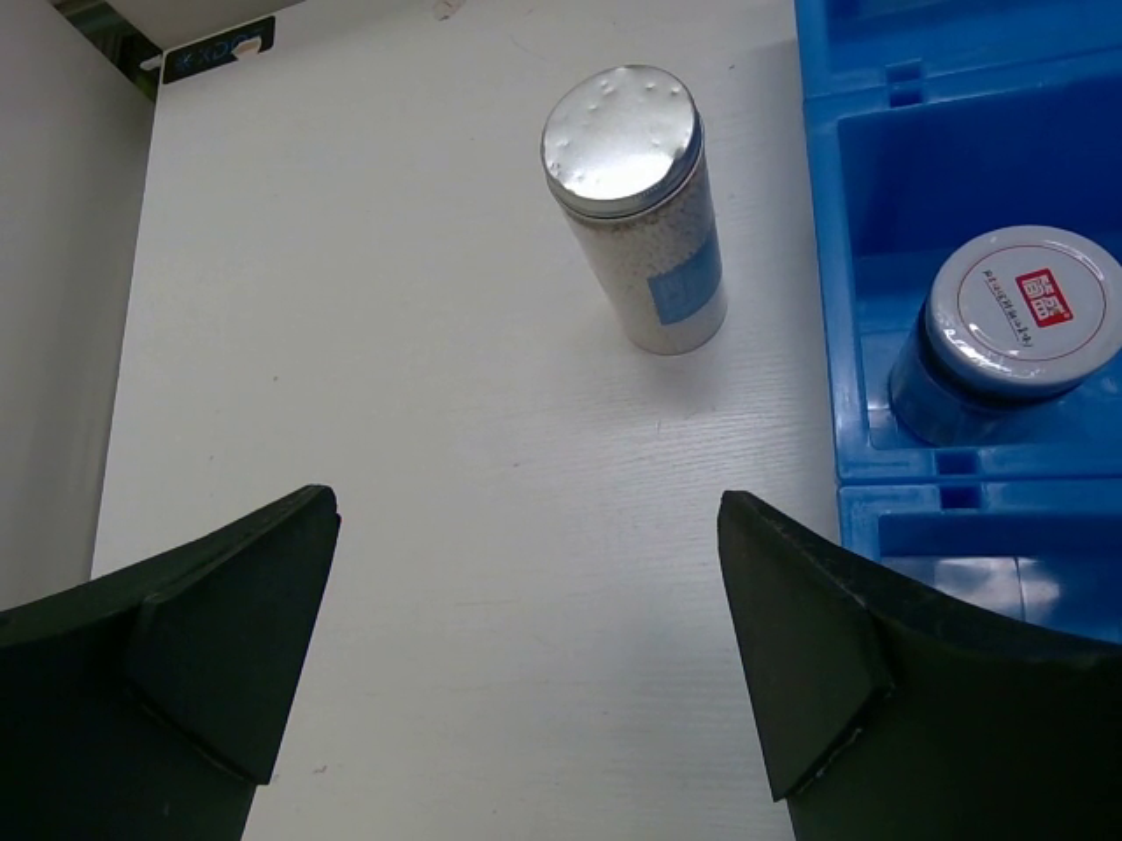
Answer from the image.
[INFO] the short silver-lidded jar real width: 56 millimeters
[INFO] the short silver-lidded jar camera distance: 244 millimeters
